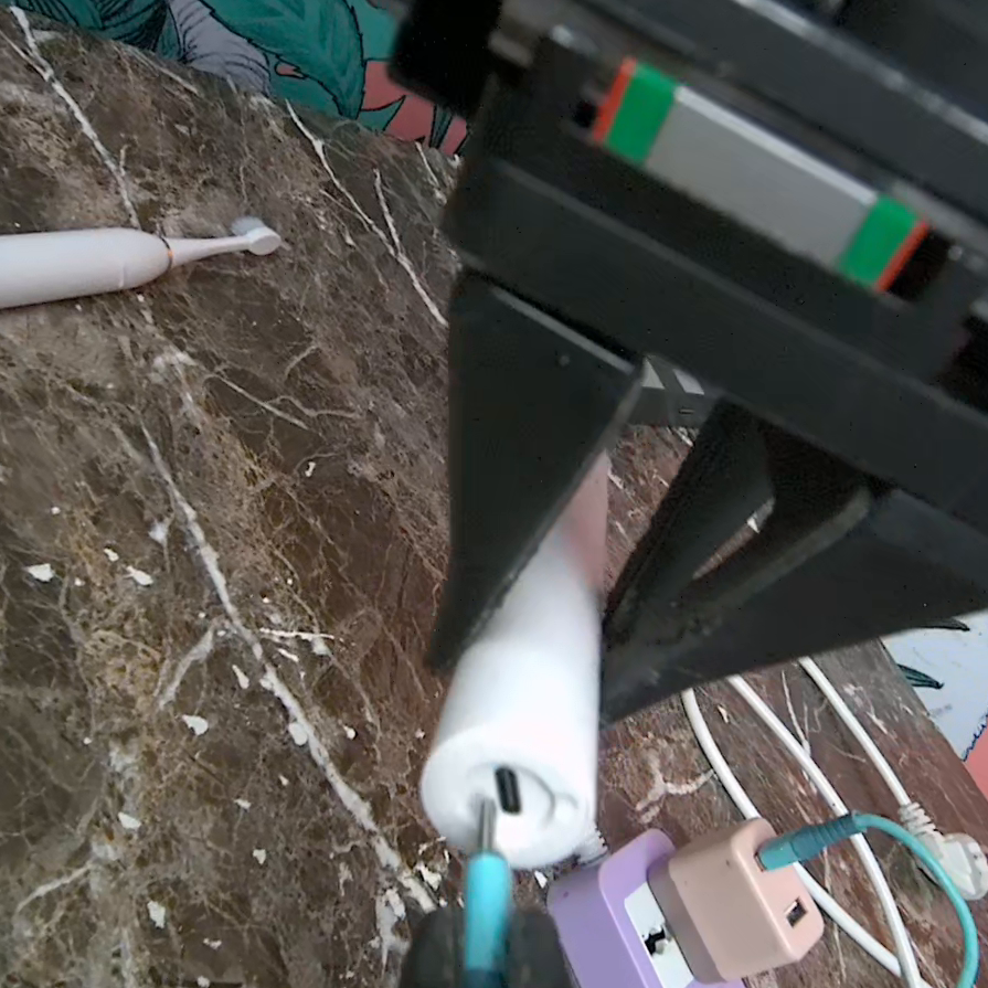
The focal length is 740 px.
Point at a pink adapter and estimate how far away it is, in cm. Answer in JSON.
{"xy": [735, 906], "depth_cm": 25.4}
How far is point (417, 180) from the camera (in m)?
0.561
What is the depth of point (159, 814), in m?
0.228
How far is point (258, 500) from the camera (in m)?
0.313
